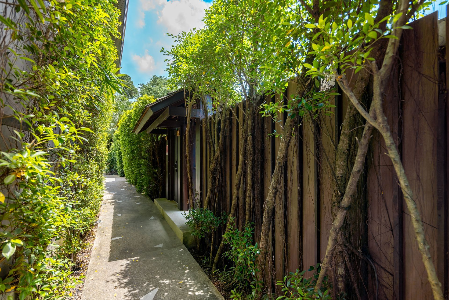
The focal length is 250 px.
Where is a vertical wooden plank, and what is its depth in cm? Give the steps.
Pixel: (267, 185)
Edge pixels: (267, 96), (268, 288)
Size in pixels = √((268 − 267)² + (288 − 96)²) = 192 px
Physical size ≈ 274.3 cm
Distance = focal length × physical size ÷ size in pixels = 250 × 274.3 ÷ 192 = 357.2 cm
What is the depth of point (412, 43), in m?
2.276
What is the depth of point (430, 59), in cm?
221.0
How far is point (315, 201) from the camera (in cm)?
287.5
